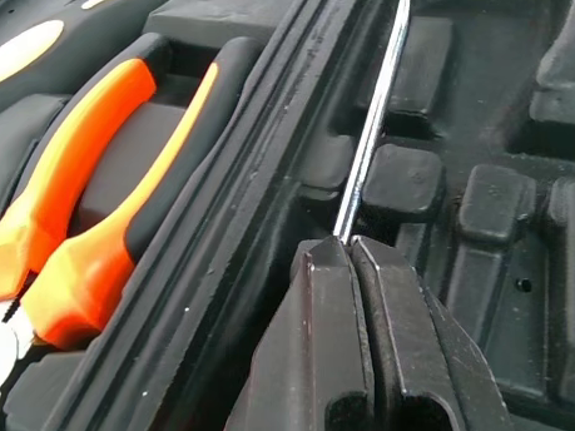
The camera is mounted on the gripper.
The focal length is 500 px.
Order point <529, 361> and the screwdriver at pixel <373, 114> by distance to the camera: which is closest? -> Point <529, 361>, it seems.
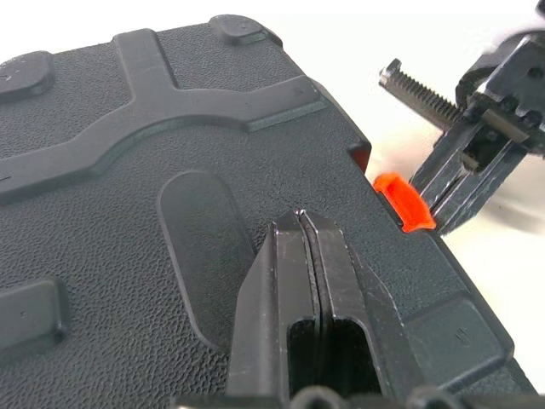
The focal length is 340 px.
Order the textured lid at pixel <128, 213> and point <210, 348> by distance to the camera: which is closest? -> Point <210, 348>, it seems.
